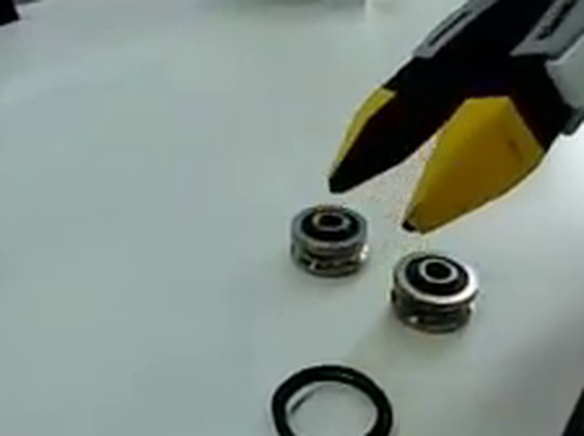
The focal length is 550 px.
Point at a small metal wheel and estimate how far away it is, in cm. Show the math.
Position in the image: (432, 286)
Opposite edges: (393, 291), (476, 291)
Apparent size = 476 − 393 = 83 px
Real size ≈ 4.0 cm
Distance = focal length × real size ÷ apparent size = 550 × 4.0 ÷ 83 = 26.5 cm
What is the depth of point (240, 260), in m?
0.29
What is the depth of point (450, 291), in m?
0.26
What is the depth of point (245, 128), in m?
0.43
